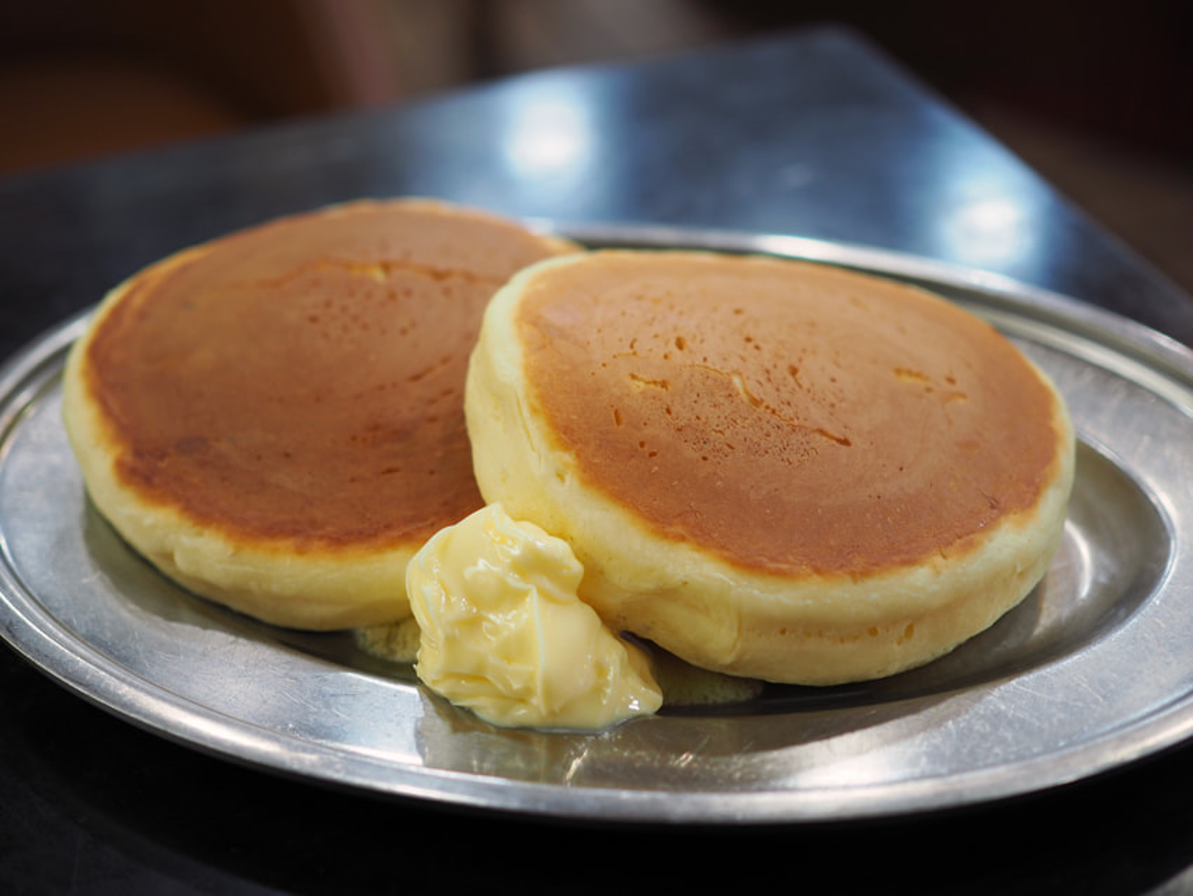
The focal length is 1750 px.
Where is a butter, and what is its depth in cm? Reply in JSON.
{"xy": [521, 631], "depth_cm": 32.1}
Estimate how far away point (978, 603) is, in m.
0.339
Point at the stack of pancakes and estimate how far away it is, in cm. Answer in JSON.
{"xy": [577, 433], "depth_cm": 33.7}
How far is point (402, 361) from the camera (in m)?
0.382
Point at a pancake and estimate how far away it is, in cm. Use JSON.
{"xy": [772, 457], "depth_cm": 33.9}
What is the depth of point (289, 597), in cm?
34.6
